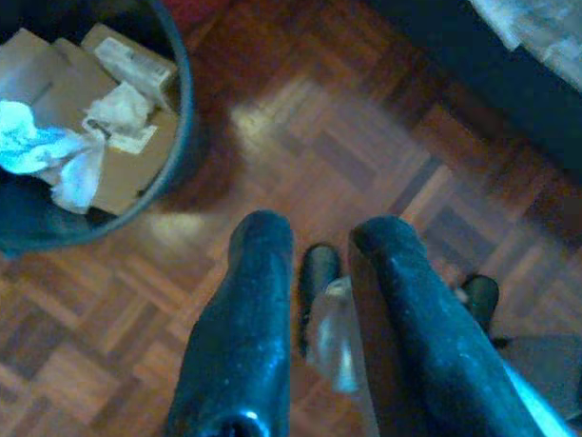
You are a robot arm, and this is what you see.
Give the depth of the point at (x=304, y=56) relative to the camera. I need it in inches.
25.3 inches.
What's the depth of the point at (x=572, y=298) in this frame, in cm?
66.2 centimetres.
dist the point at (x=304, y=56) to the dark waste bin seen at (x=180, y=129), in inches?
14.0 inches.
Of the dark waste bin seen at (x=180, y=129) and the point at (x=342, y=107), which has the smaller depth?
The dark waste bin seen at (x=180, y=129).
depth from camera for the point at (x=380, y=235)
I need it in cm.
8.7 centimetres.
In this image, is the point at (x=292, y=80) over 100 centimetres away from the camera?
No.
